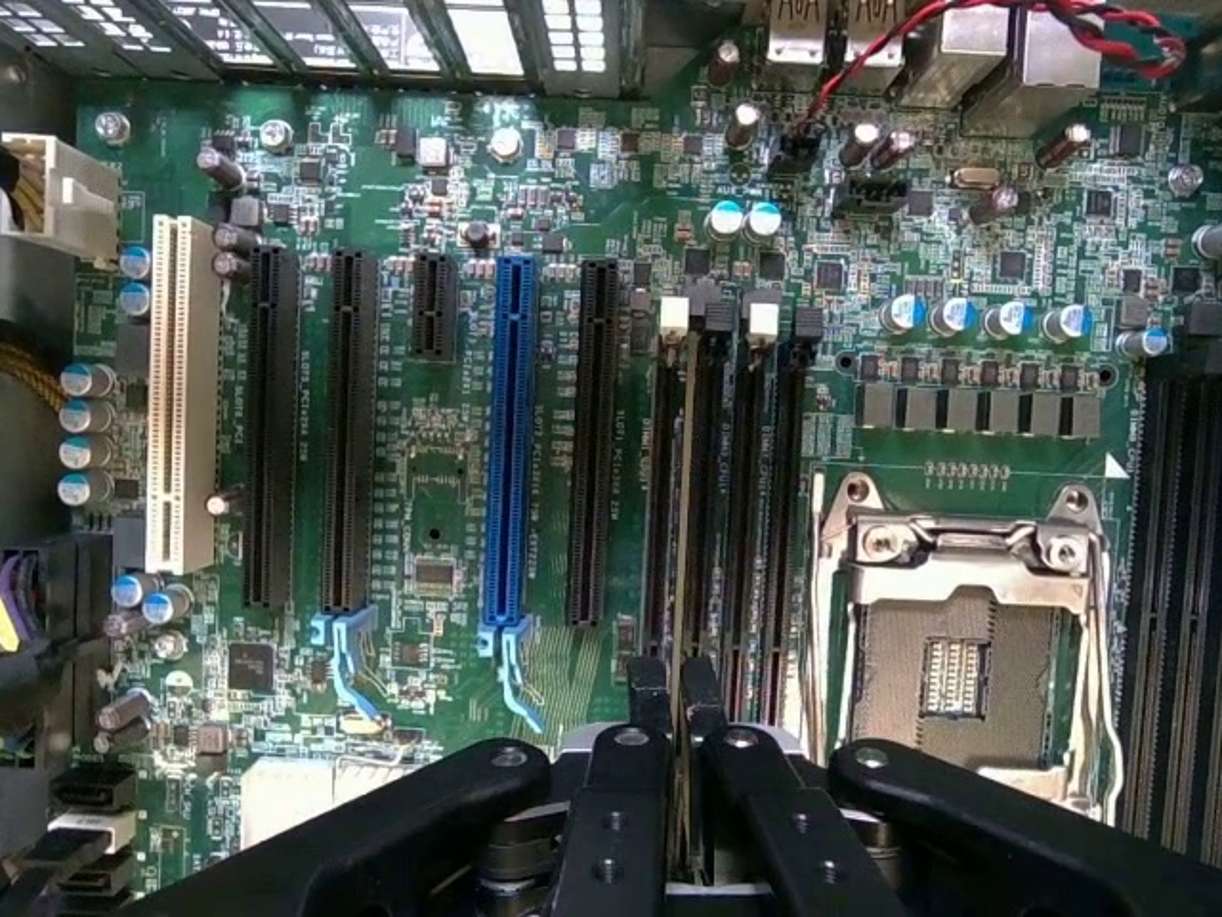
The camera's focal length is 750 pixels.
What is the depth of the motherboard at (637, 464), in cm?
18.8
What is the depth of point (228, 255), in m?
0.178
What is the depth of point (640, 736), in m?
0.114
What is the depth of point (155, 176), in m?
0.189
